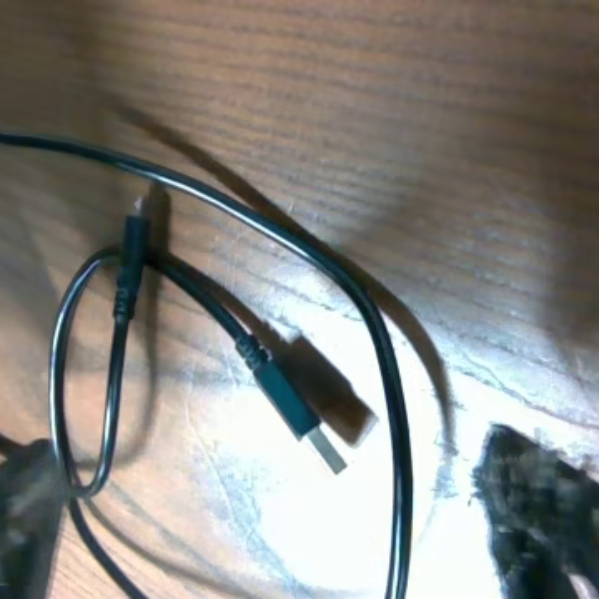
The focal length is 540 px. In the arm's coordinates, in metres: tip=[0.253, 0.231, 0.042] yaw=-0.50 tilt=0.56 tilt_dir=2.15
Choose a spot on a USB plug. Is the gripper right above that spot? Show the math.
USB plug: at (290, 400)
Where the gripper would land: (356, 400)
Error right in the picture ≈ -0.014 m
Error up in the picture ≈ 0.000 m
Picture right, in the arm's axes = (cos(yaw), sin(yaw)) = (cos(-0.50), sin(-0.50)) = (0.878, -0.479)
Picture up, in the arm's axes = (-sin(yaw), cos(yaw)) = (0.479, 0.878)
Move = error right × picture right + error up × picture up = -0.014 × (0.878, -0.479) + 0.000 × (0.479, 0.878) = (-0.012, 0.007) m
New position = tip + move = (0.253, 0.231) + (-0.012, 0.007) = (0.241, 0.238) m
Length of the move = √((-0.012)² + 0.007²) = 0.014 m
Lined up (within 0.02 m)? 0.014 < 0.02, so yes
